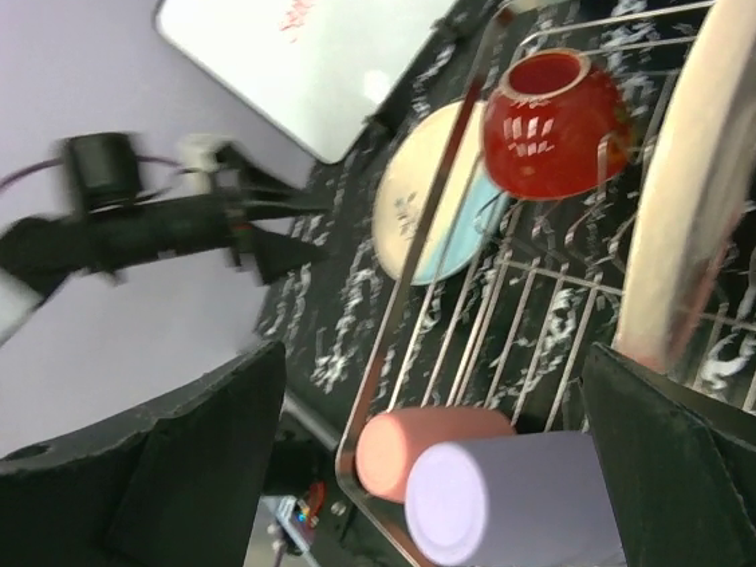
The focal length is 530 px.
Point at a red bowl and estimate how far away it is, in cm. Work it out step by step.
Pixel: (555, 105)
Edge pixels: (484, 150), (621, 99)
Span in pixels = √((621 − 484)² + (150 − 99)²) = 146 px
True span ≈ 9.9 cm
Depth = focal length × true span ÷ span in pixels = 530 × 9.9 ÷ 146 = 35.9 cm
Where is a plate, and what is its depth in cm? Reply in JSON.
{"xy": [716, 119], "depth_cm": 16.7}
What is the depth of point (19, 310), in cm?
41.1
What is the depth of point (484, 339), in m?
0.484
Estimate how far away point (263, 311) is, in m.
0.829
